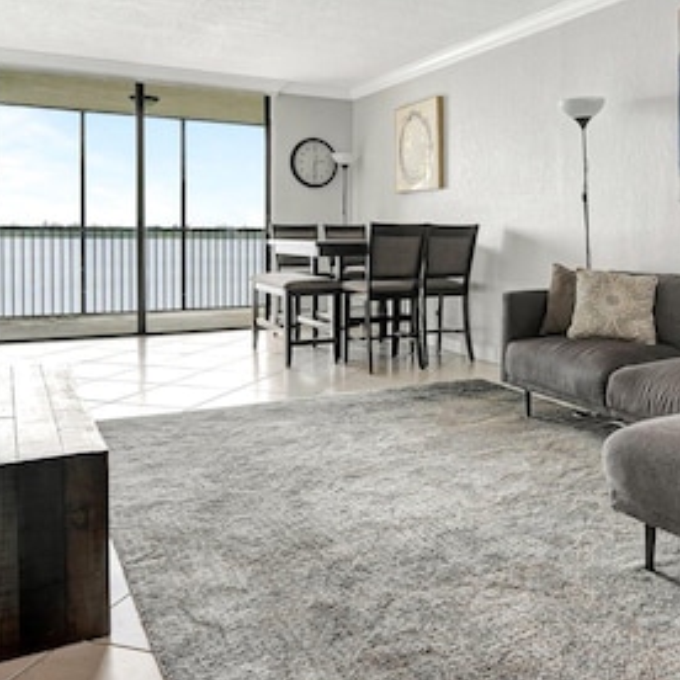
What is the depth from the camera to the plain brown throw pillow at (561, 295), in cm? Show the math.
Opposite edges: (565, 265), (554, 335)
Physical size across the view ~ 38.3 cm
Apparent size = sqrt((565 - 554)**2 + (335 - 265)**2) = 71 px
Focal length ~ 770 px
Depth = focal length * physical size / apparent size = 770 * 38.3 / 71 = 415.4 cm
